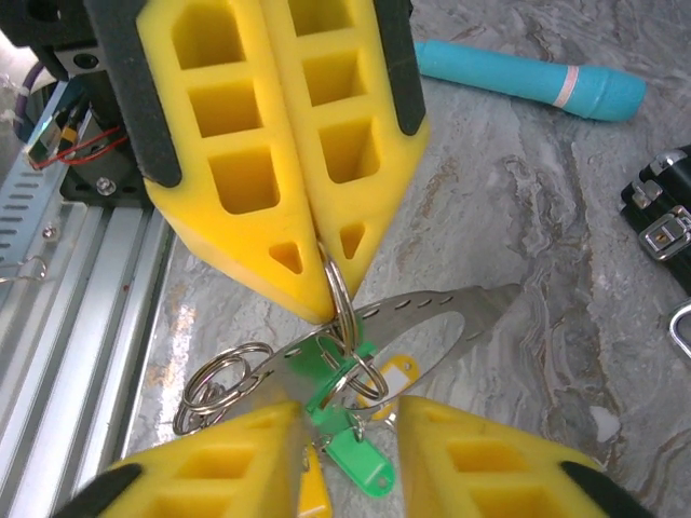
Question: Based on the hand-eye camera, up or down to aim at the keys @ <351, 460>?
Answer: down

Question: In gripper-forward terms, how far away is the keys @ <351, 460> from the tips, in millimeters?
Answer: about 94 millimetres

